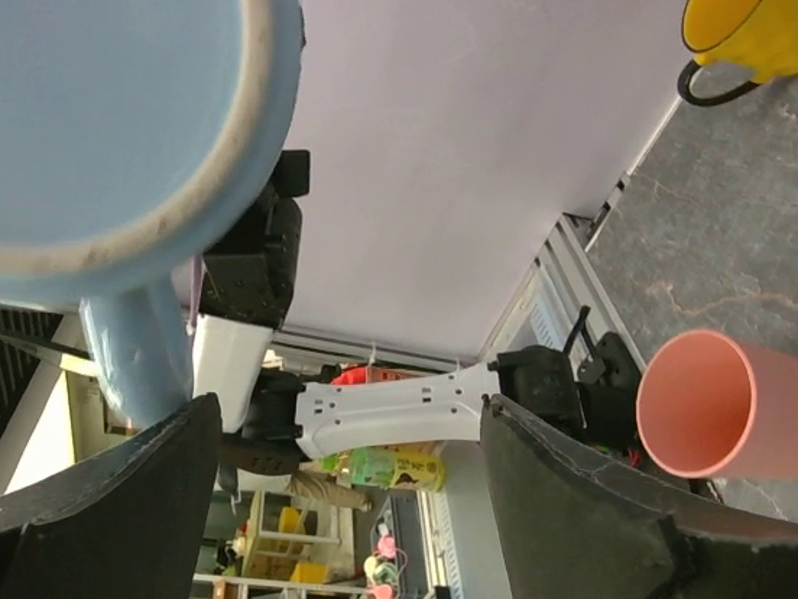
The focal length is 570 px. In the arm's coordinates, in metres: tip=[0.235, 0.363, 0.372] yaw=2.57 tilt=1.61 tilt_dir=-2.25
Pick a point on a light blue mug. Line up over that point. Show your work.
Light blue mug: at (80, 143)
Spot straight below the gripper: right of the image
Error right in the image ≈ 0.052 m, after correcting for the viewing angle (in raw pixels, the point is left of the landing spot)
Error up in the image ≈ 0.007 m
Image right, in the arm's axes = (cos(yaw), sin(yaw)) = (cos(2.57), sin(2.57)) = (-0.841, 0.541)
Image up, in the arm's axes = (-sin(yaw), cos(yaw)) = (-0.541, -0.841)
Move = error right × image right + error up × image up = 0.052 × (-0.841, 0.541) + 0.007 × (-0.541, -0.841) = (-0.048, 0.022) m
Goal = tip + move = (0.235, 0.363) + (-0.048, 0.022) = (0.187, 0.385) m
Distance to move = √((-0.048)² + 0.022²) = 0.053 m
Already lined up (within 0.02 m)? 0.053 ≥ 0.02, so no
